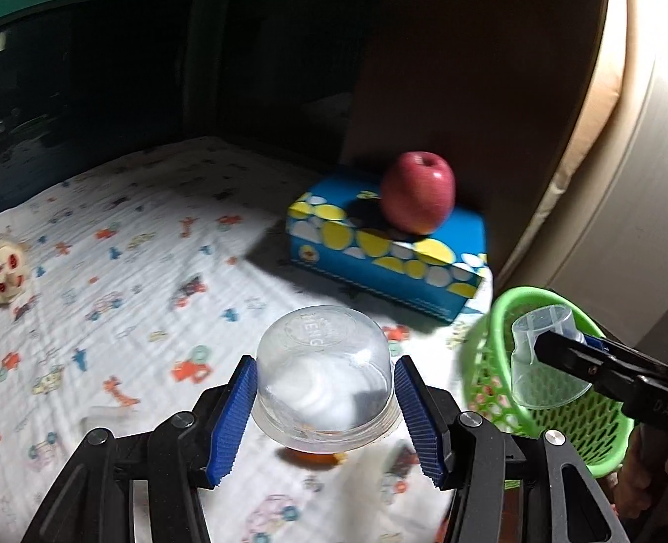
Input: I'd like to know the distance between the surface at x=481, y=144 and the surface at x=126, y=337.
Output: 48.7 centimetres
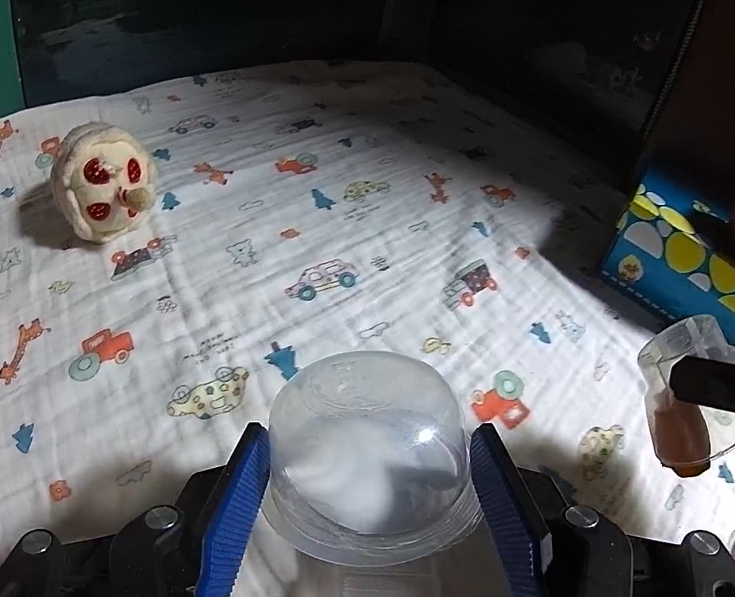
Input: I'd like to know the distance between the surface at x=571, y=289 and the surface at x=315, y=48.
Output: 51.6 centimetres
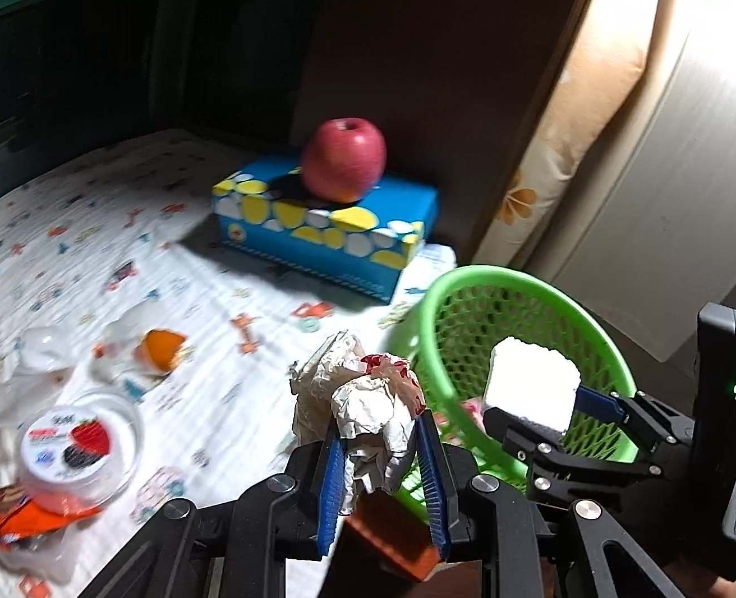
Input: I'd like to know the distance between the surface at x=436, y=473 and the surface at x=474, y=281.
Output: 31.6 centimetres
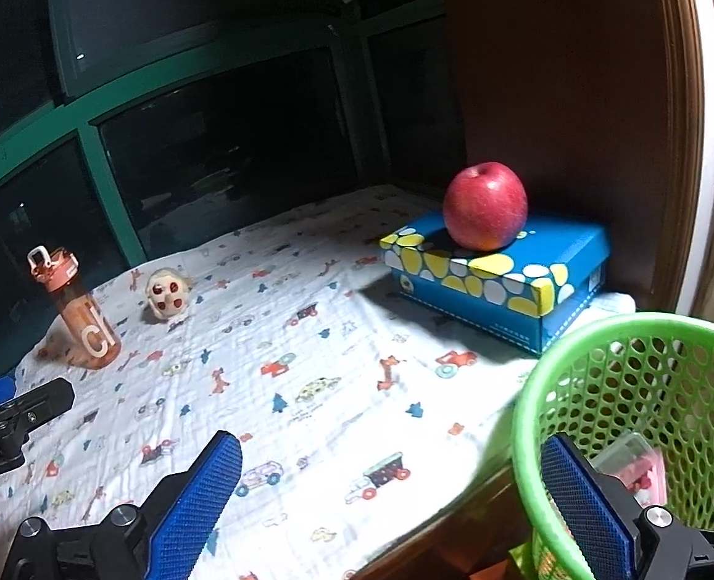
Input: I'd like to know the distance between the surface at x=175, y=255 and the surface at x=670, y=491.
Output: 97.1 centimetres
